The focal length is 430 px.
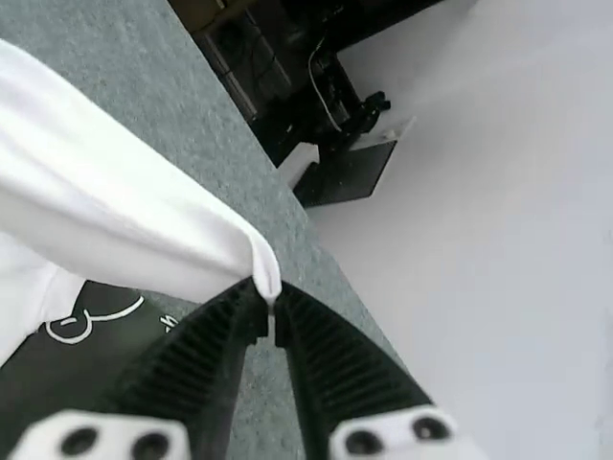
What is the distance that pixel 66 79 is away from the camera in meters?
0.334

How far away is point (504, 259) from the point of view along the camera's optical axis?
739 millimetres

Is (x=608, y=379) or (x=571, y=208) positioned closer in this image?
(x=608, y=379)

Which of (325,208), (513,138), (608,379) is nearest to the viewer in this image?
(608,379)

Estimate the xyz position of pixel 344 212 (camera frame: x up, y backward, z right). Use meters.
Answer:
(0.033, -1.154, 0.117)

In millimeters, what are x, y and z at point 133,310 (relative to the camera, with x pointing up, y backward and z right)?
(-64, -325, -124)

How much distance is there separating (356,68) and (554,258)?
3.621 feet

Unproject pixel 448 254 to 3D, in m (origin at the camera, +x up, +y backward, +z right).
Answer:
(-0.056, -0.824, 0.281)

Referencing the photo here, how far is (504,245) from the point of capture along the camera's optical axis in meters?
0.761

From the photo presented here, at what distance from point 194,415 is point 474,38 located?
4.888ft

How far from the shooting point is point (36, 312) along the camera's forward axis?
0.917ft

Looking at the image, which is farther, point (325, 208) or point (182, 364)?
point (325, 208)

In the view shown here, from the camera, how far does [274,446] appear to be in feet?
1.381

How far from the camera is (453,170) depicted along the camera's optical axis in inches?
39.89

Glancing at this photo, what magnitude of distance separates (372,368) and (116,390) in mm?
52

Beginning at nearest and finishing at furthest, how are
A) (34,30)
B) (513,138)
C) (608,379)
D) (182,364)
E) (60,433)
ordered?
(60,433) → (182,364) → (34,30) → (608,379) → (513,138)

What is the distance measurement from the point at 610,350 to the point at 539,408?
11.4 cm

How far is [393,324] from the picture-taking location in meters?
0.772

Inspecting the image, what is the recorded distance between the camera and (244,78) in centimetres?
136.1

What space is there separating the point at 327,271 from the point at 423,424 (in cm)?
43.4

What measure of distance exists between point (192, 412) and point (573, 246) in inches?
29.34

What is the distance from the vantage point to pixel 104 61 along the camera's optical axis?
35.8cm
